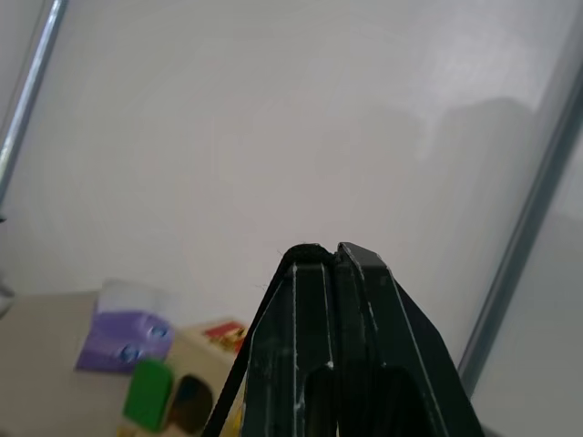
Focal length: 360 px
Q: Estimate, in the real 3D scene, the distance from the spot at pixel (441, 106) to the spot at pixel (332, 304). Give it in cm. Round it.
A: 66cm
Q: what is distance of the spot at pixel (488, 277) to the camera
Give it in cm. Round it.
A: 60cm
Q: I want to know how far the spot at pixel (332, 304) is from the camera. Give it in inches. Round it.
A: 3in
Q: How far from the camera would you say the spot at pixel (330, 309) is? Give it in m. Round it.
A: 0.07m
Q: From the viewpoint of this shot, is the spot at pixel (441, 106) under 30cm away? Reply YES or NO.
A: NO
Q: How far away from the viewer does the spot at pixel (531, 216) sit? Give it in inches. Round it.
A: 23in
